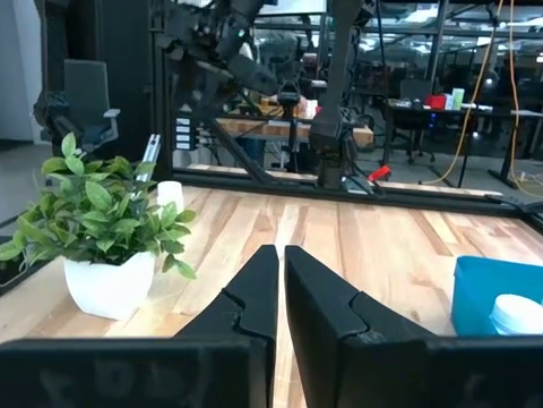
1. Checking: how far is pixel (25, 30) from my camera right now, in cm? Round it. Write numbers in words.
Three hundred fifty-eight centimetres.
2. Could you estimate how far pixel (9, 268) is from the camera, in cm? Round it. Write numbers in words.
Thirty-eight centimetres.
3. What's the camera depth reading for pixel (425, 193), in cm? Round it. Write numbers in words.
Seventy-nine centimetres.
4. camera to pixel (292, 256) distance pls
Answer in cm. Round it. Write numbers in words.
Ten centimetres.
